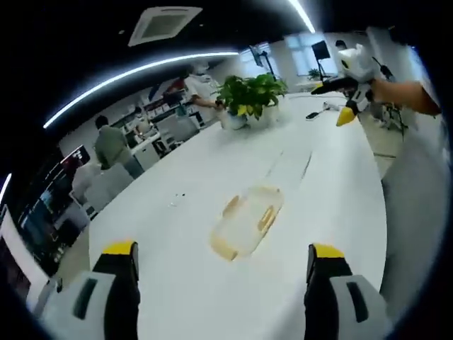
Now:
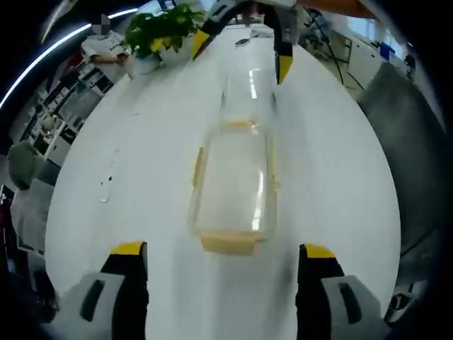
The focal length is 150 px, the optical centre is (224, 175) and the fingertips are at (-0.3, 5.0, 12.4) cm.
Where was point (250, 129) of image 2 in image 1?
[275, 194]
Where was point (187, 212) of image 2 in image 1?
[211, 230]
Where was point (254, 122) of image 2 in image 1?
[279, 191]
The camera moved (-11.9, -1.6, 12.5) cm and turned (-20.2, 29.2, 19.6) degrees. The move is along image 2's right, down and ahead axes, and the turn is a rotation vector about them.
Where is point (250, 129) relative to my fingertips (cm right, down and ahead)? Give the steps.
In image 1: (275, 194)
Lens distortion: small
With the camera's turn undone = (275, 194) rotated by (20.2, -29.2, -19.6) degrees = (191, 136)
Parallax in x = 191 − 250 = -59 px
Pixels from centre = 191 − 224 = -33 px
Depth = (focal length × move right − pixels from centre × move ahead) ÷ parallax = (150 × (-11.9) − (-33) × 12.5) ÷ (-59) = (-1785 − (-412.5)) ÷ (-59) = -1372.5 ÷ (-59) = 23.3 cm
Right of the camera ≈ 4.3 cm
Down from the camera ≈ -7.4 cm
From the fingertips = (right, down, depth) − fingertips = (4.3, -7.4, 23.3) − (-0.3, 5.0, 12.4) = (4.6, -12.4, 10.9) cm
Between the fingers? no
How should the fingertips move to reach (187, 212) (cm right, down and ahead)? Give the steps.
In image 1: (211, 230)
Lens distortion: too large to triangulate
Depth ≈ 19.7 cm
Right of the camera ≈ -5.1 cm
Down from the camera ≈ 5.2 cm
From the fingertips = (right, down, depth) − fingertips = (-5.1, 5.2, 19.7) − (-0.3, 5.0, 12.4) = (-4.8, 0.2, 7.3) cm
Between the fingers? no
